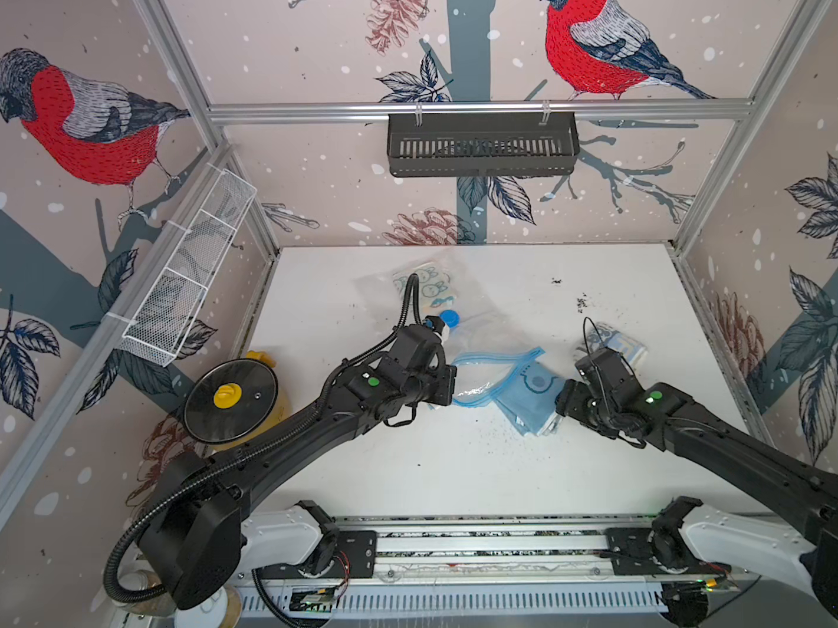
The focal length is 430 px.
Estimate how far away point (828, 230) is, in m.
0.734
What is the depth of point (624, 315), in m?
1.084
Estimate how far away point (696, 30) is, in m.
0.842
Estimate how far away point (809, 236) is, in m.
0.778
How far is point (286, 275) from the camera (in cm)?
119.8
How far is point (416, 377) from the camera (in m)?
0.676
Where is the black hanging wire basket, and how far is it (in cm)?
(419, 144), 95.4 cm
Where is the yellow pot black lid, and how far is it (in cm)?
(230, 398), 79.1 cm
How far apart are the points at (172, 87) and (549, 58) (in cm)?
77.5
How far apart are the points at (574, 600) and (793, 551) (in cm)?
36.3
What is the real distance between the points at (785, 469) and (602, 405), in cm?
25.7
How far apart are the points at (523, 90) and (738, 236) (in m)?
0.601
